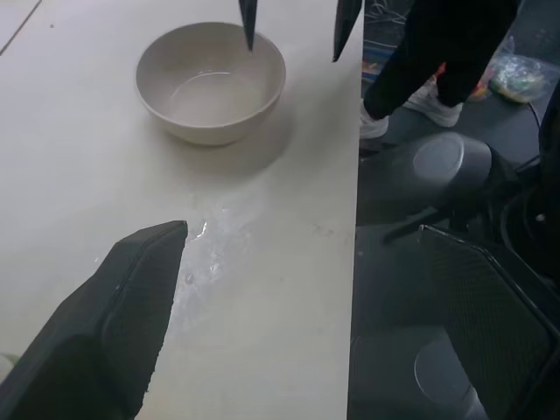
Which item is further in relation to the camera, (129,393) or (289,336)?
(289,336)

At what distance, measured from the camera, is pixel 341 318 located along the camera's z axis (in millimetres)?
248

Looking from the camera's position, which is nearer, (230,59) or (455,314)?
(455,314)

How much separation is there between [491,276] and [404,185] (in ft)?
1.306

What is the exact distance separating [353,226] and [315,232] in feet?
0.102

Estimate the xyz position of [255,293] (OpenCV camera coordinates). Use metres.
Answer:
(-0.018, 0.061, 0.256)

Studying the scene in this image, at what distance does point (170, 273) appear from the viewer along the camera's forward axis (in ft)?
0.279

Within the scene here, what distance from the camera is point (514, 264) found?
0.234ft

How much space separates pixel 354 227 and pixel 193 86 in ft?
0.684

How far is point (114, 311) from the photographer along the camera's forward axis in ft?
0.199

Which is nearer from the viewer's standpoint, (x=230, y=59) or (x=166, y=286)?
(x=166, y=286)

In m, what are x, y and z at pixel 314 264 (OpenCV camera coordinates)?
(0.027, 0.041, 0.267)

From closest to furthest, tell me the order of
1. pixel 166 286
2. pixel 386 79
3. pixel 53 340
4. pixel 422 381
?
pixel 53 340 → pixel 166 286 → pixel 422 381 → pixel 386 79

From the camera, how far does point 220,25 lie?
325 millimetres

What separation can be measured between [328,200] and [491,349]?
225mm

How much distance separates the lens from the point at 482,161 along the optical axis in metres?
0.393

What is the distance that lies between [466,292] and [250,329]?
0.621ft

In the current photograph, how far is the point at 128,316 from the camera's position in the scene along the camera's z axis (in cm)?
6.5

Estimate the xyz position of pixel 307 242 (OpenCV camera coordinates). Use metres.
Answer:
(0.022, 0.025, 0.275)

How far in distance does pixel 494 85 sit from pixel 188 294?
144.7cm

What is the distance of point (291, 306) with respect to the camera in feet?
0.828

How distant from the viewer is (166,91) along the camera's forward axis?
33.5 cm

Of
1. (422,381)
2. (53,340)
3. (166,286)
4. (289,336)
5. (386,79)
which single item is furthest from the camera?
(386,79)
